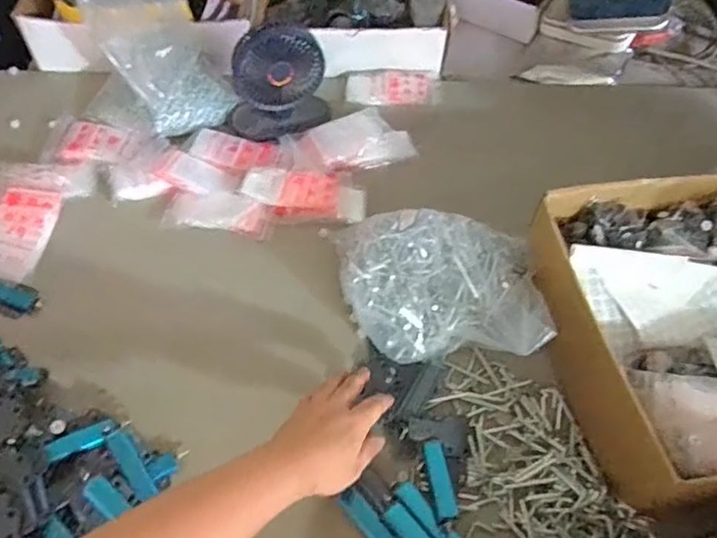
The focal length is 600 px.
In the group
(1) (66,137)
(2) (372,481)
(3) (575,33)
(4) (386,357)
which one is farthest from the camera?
(3) (575,33)

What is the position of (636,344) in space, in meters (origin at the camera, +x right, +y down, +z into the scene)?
(0.288, 0.078, 0.626)

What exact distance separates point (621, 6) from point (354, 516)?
849mm

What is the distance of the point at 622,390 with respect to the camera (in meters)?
0.536

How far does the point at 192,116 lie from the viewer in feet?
2.714

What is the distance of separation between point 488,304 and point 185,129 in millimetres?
479

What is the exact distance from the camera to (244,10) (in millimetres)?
934

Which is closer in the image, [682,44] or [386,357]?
[386,357]

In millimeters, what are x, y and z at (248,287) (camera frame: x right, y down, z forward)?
(-133, 22, 716)

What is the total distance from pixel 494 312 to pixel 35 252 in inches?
21.86

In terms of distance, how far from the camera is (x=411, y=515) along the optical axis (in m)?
0.560

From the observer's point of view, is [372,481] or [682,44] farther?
[682,44]

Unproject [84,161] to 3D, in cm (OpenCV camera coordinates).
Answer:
(-37.5, -14.7, 80.6)

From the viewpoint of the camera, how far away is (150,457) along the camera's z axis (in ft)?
1.902

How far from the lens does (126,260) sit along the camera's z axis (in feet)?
2.392

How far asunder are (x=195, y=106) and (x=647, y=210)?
59.6 centimetres

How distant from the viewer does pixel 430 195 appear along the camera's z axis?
2.685 ft

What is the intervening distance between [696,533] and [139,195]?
71.4 centimetres

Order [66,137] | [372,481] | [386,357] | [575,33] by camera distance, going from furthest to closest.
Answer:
[575,33]
[66,137]
[386,357]
[372,481]

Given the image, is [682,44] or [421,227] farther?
[682,44]

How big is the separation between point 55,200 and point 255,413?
0.393 m

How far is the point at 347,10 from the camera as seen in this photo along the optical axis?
3.087 ft

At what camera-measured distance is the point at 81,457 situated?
56.7cm
